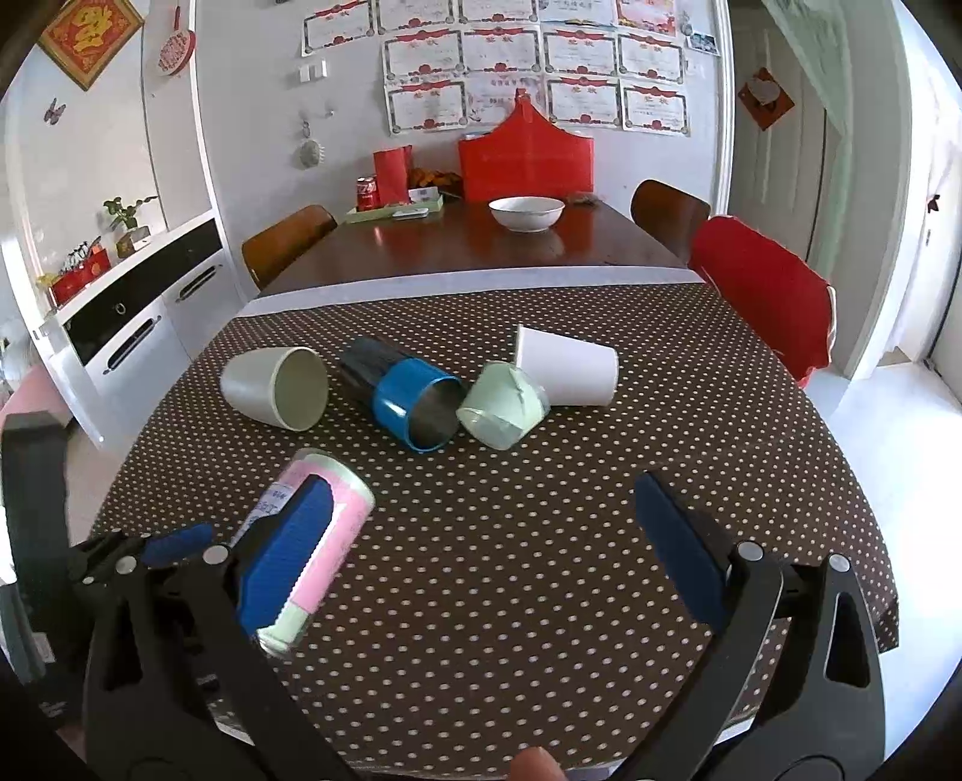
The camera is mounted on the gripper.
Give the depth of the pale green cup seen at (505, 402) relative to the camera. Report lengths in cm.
28.3

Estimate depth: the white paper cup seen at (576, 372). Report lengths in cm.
30.3

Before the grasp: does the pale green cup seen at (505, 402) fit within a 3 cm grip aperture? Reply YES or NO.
NO

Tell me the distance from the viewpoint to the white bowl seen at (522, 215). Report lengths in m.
0.753

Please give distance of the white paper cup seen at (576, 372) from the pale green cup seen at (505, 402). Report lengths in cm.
6.7

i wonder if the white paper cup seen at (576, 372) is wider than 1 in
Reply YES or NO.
YES

